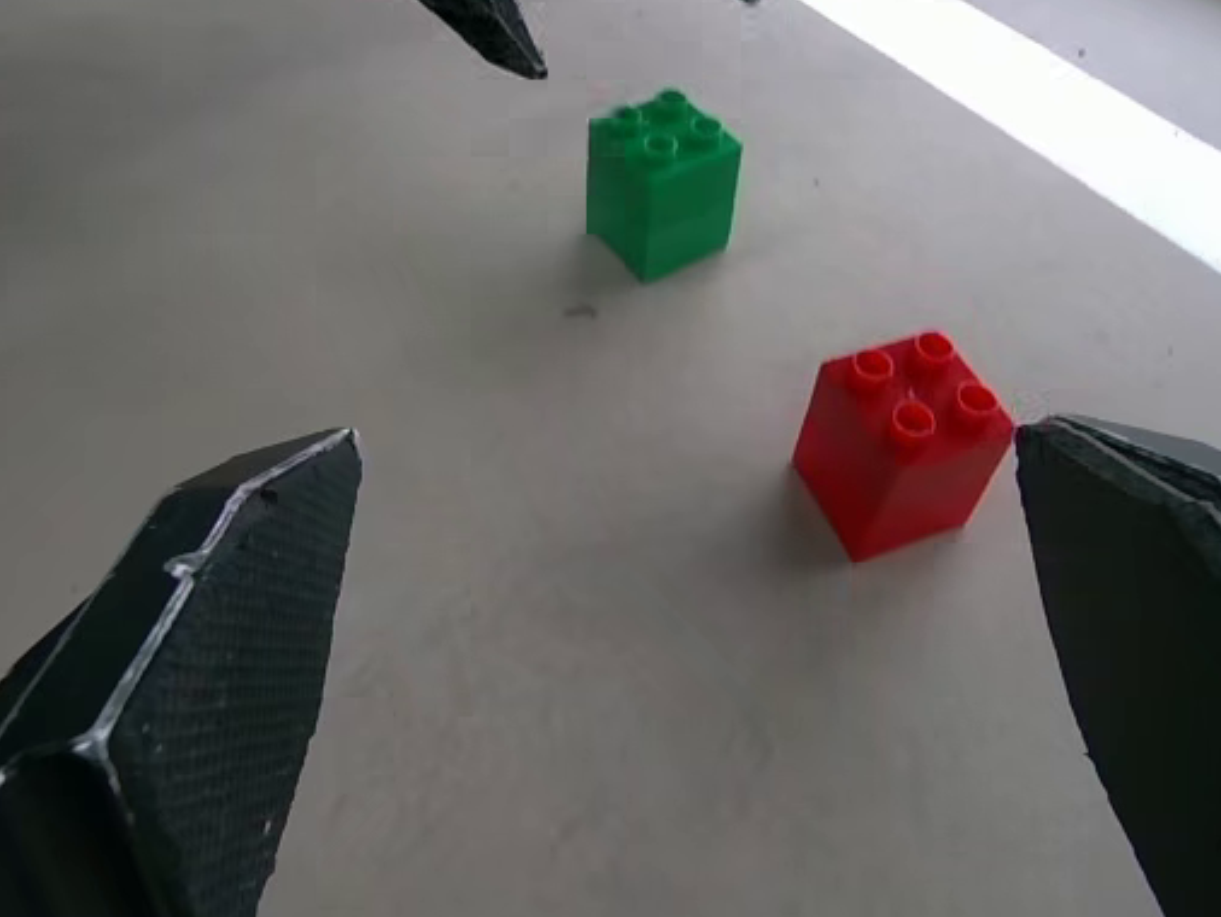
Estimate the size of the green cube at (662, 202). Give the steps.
True size: about 5.0 cm
Edge pixels: (659, 276), (668, 93)
Apparent size = sqrt((668 - 659)^2 + (276 - 93)^2) = 183 px
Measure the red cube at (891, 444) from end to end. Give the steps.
True size: about 4.8 cm
Edge pixels: (801, 476), (1000, 407)
Apparent size = sqrt((1000 - 801)^2 + (476 - 407)^2) = 211 px
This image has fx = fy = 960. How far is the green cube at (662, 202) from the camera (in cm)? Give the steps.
Depth = focal length * true size / apparent size = 960 * 5.0 / 183 = 26.2 cm
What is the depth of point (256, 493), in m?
0.079
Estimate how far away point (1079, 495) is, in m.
0.087
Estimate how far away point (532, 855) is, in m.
0.167
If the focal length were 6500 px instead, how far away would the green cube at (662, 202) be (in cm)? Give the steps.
Depth = focal length * true size / apparent size = 6500 * 5.0 / 183 = 177.6 cm
